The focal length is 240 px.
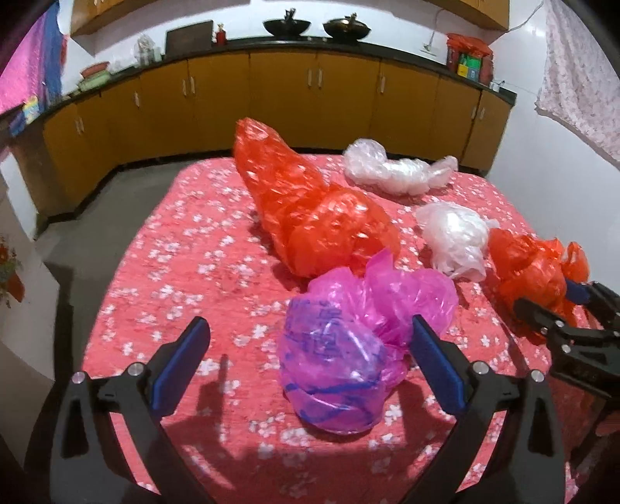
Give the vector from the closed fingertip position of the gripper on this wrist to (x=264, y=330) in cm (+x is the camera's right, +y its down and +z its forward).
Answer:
(-2.8, 1.4, 1.4)

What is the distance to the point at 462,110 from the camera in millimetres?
1160

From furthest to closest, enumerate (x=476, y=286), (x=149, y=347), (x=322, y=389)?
(x=476, y=286)
(x=149, y=347)
(x=322, y=389)

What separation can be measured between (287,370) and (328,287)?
42mm

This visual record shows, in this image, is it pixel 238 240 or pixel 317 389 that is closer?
pixel 317 389

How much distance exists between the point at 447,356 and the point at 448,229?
12.2cm

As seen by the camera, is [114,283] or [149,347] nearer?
[149,347]

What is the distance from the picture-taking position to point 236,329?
14.3 cm

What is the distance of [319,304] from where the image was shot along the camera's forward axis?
10.0cm

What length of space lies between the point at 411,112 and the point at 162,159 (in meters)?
1.741

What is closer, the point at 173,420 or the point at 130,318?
the point at 173,420

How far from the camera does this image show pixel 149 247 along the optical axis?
18.8 cm

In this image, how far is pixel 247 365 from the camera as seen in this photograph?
5.00 inches

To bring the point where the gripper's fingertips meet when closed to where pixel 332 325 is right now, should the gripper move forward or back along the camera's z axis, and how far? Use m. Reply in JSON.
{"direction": "back", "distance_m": 0.039}

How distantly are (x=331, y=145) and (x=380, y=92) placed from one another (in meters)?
0.479

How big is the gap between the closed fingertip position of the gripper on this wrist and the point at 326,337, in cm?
4.2

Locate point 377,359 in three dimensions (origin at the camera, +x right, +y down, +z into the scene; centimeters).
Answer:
(2.6, 4.1, 8.3)

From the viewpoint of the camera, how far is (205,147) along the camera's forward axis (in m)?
1.332

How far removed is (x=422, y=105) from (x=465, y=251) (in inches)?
60.05

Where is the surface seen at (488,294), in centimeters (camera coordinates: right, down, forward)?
(16.2, 3.7, 16.8)

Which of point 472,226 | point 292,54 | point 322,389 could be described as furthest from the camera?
point 292,54

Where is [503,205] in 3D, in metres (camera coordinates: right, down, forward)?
(0.319, -0.079, 0.289)

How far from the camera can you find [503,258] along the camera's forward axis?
0.145m

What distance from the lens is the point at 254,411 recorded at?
108 mm

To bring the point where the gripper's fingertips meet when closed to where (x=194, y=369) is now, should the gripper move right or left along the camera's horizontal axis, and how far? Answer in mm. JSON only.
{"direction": "left", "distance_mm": 50}

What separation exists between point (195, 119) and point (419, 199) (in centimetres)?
145.8

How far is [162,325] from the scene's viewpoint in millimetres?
138
